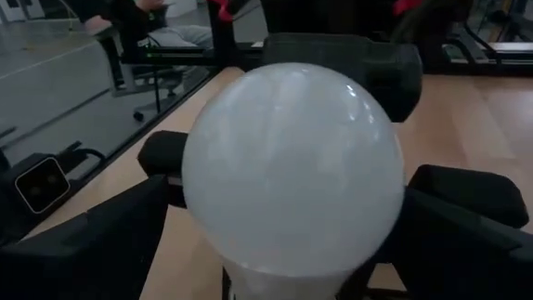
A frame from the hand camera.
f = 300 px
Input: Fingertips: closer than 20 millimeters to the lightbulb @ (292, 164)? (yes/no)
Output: no
